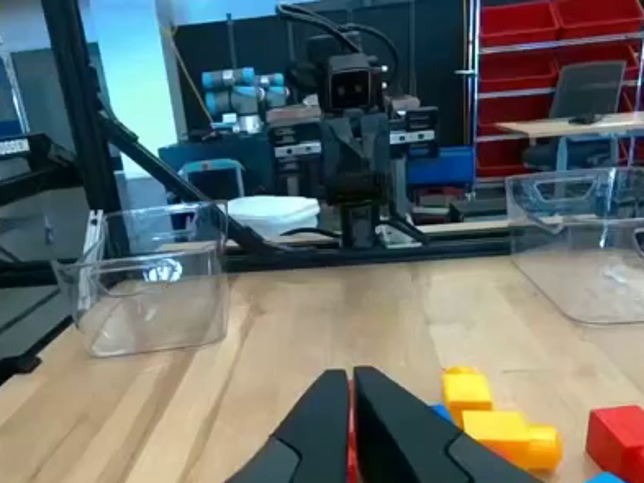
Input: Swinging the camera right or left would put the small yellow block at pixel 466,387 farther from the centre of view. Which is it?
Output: left
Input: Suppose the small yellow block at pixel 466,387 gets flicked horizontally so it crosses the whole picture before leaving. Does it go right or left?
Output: left
